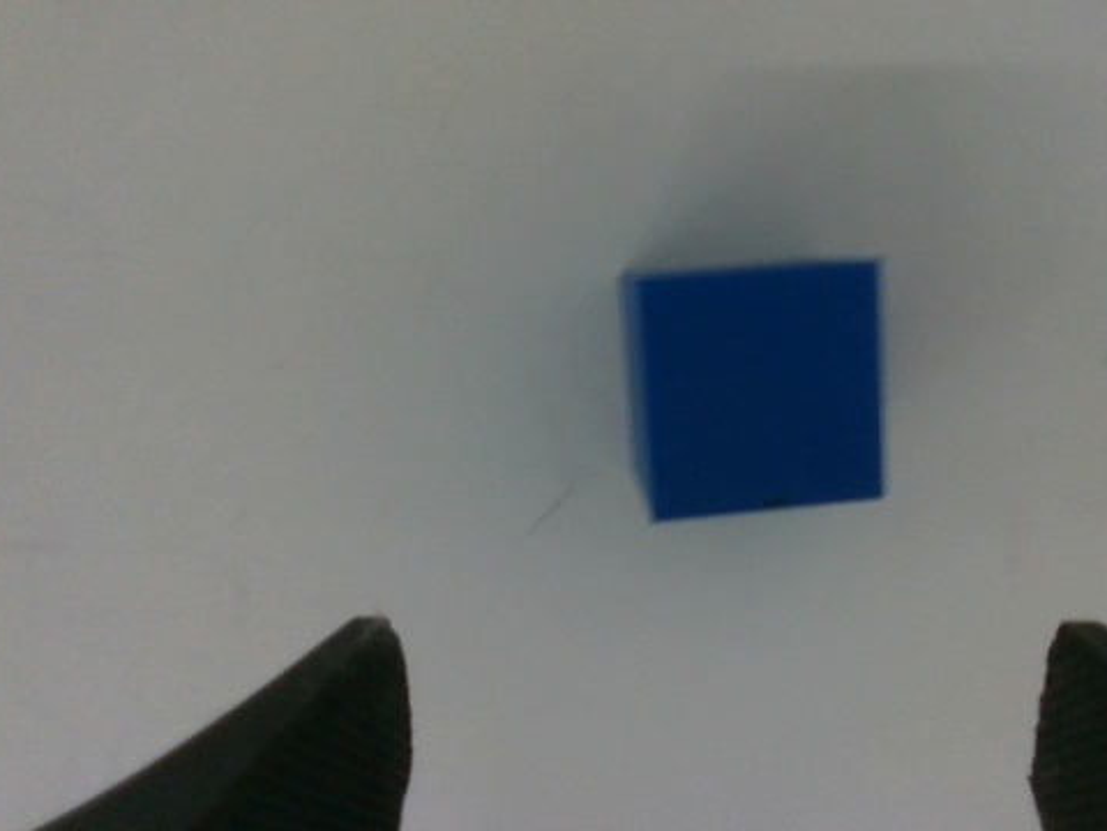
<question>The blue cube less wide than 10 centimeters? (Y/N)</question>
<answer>Y.</answer>
